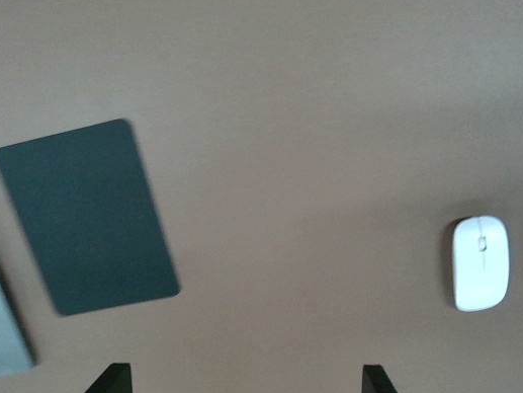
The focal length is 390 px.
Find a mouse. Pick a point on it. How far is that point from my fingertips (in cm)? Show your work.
Where the fingertips would meet: at (246, 385), depth: about 16.4 cm
Mouse: at (481, 238), depth: about 42.0 cm
Forward = object depth - fingertip depth = 42.0 - 16.4 = 25.6 cm
Right of the fingertips: about 23.6 cm
Down from the fingertips: about -6.1 cm
Distance = sqrt(forward^2 + right^2 + down^2) = sqrt(25.6^2 + 23.6^2 + (-6.1)^2) = 35.3 cm
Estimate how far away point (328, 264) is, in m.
0.456
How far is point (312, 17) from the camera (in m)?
0.383
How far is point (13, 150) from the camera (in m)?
0.423
